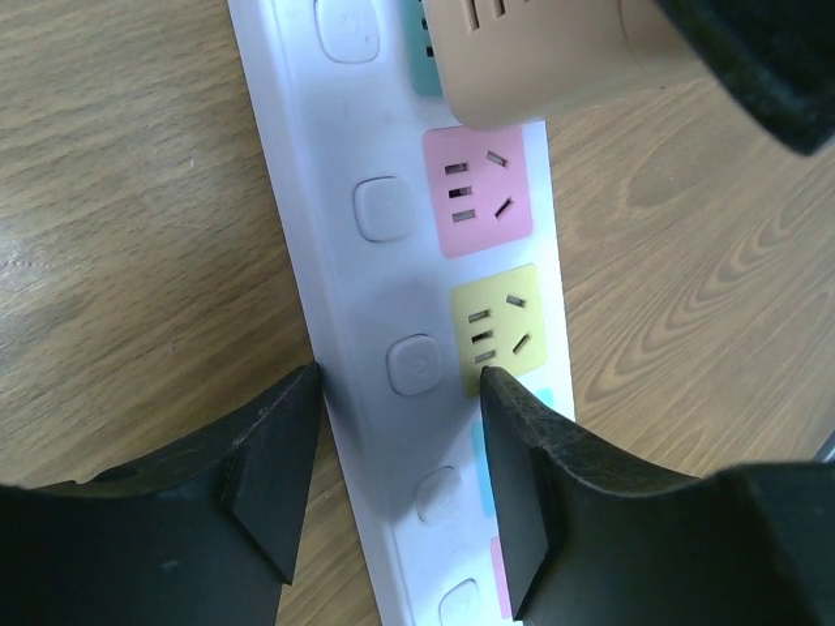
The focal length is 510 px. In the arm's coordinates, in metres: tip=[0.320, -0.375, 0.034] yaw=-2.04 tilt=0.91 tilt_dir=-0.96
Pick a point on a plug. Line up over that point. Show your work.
Plug: at (548, 59)
Spot straight below the gripper: (401, 375)
Error right in the picture ≈ -0.006 m (as if seen from straight overhead; perspective puts the point's pixel right of the landing spot)
Error up in the picture ≈ 0.067 m
Picture right, in the arm's axes = (cos(yaw), sin(yaw)) = (cos(-2.04), sin(-2.04)) = (-0.452, -0.892)
Picture up, in the arm's axes = (-sin(yaw), cos(yaw)) = (0.892, -0.452)
Move = error right × picture right + error up × picture up = -0.006 × (-0.452, -0.892) + 0.067 × (0.892, -0.452) = (0.062, -0.025) m
Goal = tip + move = (0.320, -0.375) + (0.062, -0.025) = (0.382, -0.400) m
Length of the move = √(0.062² + (-0.025)²) = 0.067 m
Lined up already (within 0.02 m)? 0.067 ≥ 0.02, so no
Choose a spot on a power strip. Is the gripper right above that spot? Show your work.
Power strip: at (380, 300)
Spot straight below the gripper: (401, 375)
Error right in the picture ≈ -0.013 m
Error up in the picture ≈ 0.023 m
Picture right, in the arm's axes = (cos(yaw), sin(yaw)) = (cos(-2.04), sin(-2.04)) = (-0.452, -0.892)
Picture up, in the arm's axes = (-sin(yaw), cos(yaw)) = (0.892, -0.452)
Move = error right × picture right + error up × picture up = -0.013 × (-0.452, -0.892) + 0.023 × (0.892, -0.452) = (0.026, 0.001) m
Goal = tip + move = (0.320, -0.375) + (0.026, 0.001) = (0.346, -0.374) m
Length of the move = √(0.026² + 0.001²) = 0.026 m
Lined up (within 0.02 m)? 0.026 ≥ 0.02, so no
